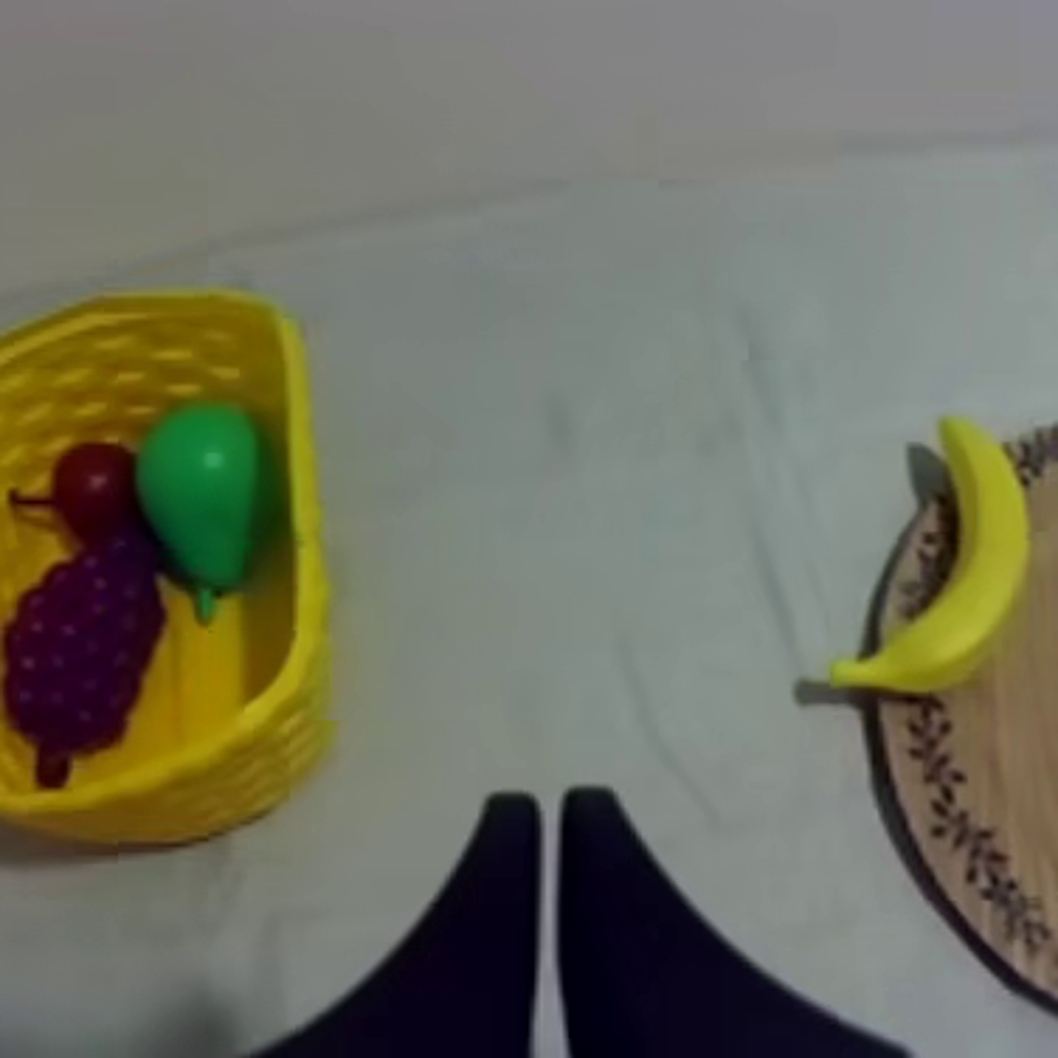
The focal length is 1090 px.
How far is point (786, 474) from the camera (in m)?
0.534
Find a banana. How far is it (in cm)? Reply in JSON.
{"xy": [966, 564], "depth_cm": 46.8}
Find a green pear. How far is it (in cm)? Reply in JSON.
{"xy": [198, 491], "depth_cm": 47.5}
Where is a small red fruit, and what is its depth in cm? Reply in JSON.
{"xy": [94, 485], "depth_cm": 49.3}
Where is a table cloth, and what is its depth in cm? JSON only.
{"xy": [564, 507], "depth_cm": 53.5}
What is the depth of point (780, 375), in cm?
56.8
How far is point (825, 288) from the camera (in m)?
0.599
